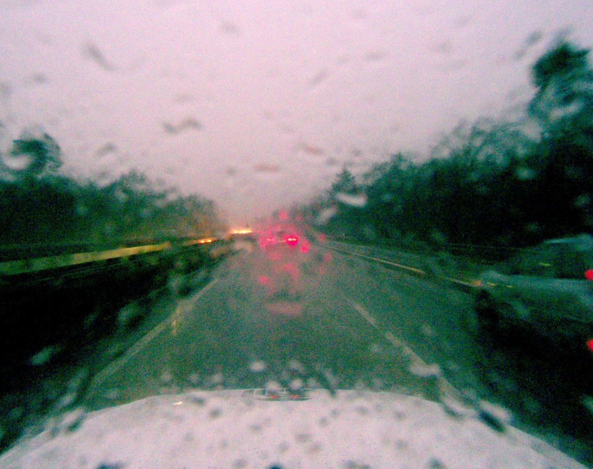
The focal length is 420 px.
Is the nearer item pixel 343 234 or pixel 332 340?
pixel 332 340

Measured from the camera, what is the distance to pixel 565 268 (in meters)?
4.99

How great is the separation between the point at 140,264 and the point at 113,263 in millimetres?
1121

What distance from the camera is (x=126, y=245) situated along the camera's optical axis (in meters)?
10.9

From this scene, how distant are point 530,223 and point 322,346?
37.9 metres

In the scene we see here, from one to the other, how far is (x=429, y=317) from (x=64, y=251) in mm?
6586

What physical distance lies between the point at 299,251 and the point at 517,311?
17737mm

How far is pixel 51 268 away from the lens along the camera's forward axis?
803 cm

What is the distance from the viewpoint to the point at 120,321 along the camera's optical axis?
23.9 feet

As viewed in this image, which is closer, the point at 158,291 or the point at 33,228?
the point at 33,228

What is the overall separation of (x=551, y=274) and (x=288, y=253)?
59.4ft

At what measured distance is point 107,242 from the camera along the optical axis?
31.1 feet

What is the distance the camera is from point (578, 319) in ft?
15.5

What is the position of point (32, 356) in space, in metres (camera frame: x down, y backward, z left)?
(1.42, -4.81, 3.16)

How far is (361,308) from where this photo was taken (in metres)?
8.21

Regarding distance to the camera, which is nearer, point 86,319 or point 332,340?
point 332,340

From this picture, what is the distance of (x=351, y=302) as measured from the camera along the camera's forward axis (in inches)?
352

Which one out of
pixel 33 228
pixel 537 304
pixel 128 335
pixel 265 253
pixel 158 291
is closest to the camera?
pixel 537 304

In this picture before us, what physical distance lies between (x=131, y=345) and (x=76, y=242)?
385 centimetres

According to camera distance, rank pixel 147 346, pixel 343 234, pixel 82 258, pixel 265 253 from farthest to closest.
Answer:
pixel 343 234 → pixel 265 253 → pixel 82 258 → pixel 147 346

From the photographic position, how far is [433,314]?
783 cm

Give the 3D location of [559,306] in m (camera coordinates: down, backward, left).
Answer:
(0.79, -4.93, -2.92)

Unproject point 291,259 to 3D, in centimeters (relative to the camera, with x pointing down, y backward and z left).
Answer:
(133, -2278, 38)
